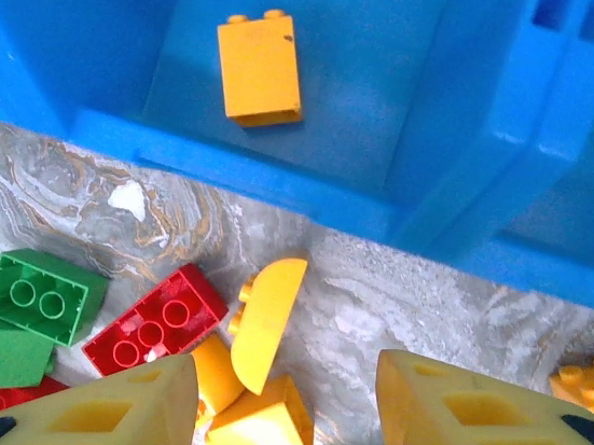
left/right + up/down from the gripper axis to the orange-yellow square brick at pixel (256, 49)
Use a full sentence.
To line the gripper up with the orange-yellow square brick at pixel (256, 49) in its own frame, it should move 1.2 centimeters to the left and 5.9 centimeters up.
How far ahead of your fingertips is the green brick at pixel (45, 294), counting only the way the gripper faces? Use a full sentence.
The remaining forward travel before the fingers are even with the green brick at pixel (45, 294) is 9.8 centimeters.
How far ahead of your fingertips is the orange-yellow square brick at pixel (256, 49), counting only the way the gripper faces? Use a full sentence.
The remaining forward travel before the fingers are even with the orange-yellow square brick at pixel (256, 49) is 11.8 centimeters.
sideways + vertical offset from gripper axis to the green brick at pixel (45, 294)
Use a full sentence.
To center the green brick at pixel (45, 294) on the tool axis, the gripper moves 11.6 centimeters to the left and 5.0 centimeters down.
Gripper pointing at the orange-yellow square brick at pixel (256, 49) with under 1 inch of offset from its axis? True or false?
False
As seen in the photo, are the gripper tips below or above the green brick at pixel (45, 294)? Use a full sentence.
The gripper tips appear below the green brick at pixel (45, 294) in the photo.
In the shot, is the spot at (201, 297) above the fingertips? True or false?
True.
